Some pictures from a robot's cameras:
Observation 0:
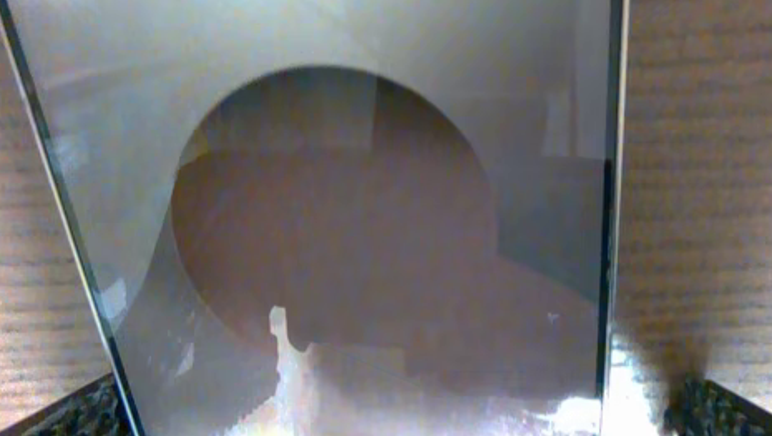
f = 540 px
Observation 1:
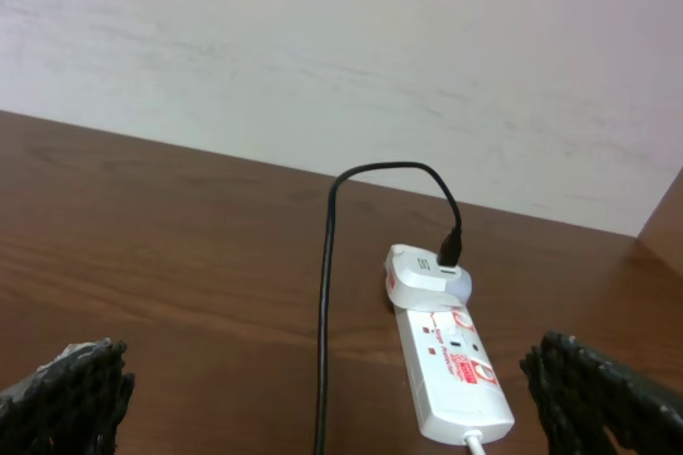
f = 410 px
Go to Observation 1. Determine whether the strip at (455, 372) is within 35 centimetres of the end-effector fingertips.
Yep
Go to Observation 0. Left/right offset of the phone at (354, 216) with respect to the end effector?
Left: 1.0 centimetres
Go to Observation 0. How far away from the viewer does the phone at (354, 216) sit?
About 8.2 centimetres
